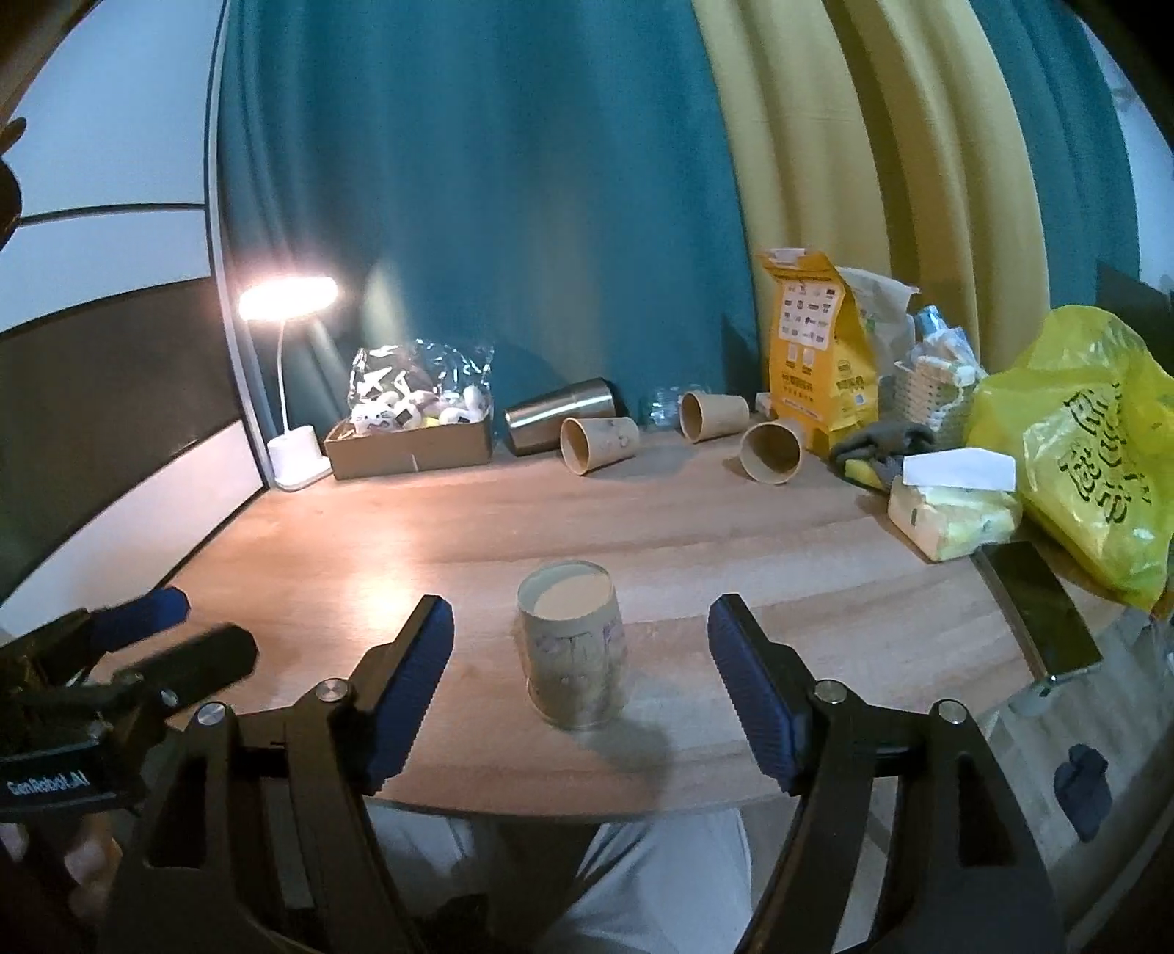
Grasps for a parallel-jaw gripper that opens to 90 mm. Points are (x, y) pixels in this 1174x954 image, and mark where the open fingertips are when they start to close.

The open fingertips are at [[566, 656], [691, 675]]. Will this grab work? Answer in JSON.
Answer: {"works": false, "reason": "finger_hits_object"}

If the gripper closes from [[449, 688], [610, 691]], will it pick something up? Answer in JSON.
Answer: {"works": false, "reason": "misses"}

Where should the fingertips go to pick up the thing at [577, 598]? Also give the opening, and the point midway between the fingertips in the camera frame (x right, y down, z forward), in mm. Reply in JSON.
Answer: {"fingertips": [[508, 644], [638, 624]], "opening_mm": 76, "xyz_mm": [-4, 88, 248]}

